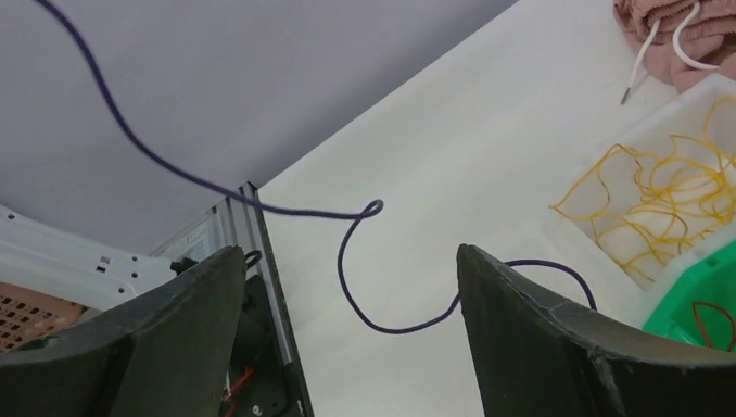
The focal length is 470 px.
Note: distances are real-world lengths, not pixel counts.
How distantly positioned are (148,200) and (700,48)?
75.6 centimetres

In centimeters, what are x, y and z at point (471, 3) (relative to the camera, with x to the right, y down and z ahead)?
(16.2, -32.0, 73.0)

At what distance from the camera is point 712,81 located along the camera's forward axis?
1.250ft

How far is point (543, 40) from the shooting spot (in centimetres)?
62.5

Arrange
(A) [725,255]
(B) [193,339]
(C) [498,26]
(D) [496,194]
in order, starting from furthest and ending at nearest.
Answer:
(C) [498,26] → (D) [496,194] → (A) [725,255] → (B) [193,339]

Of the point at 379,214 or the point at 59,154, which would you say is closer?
the point at 379,214

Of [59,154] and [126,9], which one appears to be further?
[59,154]

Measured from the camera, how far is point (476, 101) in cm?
62.3

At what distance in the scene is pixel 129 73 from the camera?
628mm

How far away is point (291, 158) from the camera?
79.6 centimetres

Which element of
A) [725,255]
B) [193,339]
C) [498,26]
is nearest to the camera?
[193,339]

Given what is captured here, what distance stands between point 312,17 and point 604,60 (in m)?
0.39

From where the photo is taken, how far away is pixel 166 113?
67.8cm

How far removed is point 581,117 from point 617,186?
14.0 centimetres

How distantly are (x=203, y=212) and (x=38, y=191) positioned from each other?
0.24m

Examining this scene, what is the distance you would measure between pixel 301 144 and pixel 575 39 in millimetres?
434

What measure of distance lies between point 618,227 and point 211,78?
552 mm

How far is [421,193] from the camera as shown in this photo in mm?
577

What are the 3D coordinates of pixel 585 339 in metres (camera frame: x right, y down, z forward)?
(0.034, 0.021, 0.076)

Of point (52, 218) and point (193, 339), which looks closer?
point (193, 339)

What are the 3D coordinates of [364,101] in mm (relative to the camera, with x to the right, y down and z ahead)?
(-7, -177, 773)

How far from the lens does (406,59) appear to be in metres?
0.75

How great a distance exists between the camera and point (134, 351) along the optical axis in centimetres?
7.5
